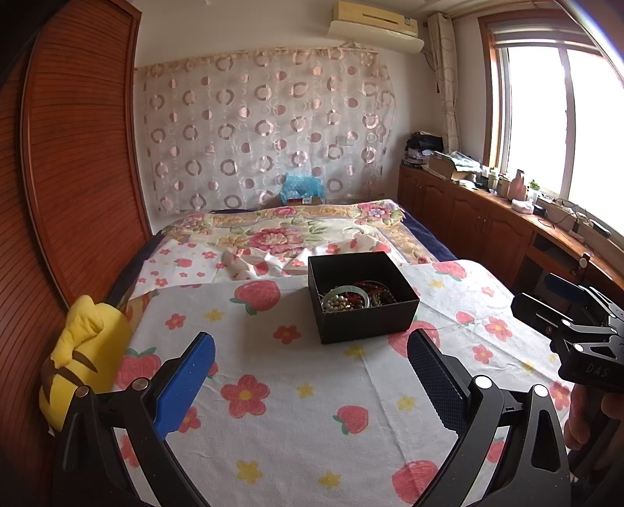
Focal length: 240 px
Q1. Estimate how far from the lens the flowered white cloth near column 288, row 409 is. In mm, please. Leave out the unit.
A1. 220

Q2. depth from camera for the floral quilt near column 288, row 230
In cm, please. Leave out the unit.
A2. 125.5

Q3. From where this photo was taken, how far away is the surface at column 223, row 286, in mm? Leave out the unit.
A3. 398

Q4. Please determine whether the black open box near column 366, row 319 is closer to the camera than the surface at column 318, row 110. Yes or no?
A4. yes

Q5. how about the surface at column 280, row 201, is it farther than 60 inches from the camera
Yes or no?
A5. yes

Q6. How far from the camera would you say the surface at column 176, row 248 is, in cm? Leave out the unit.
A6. 98.3

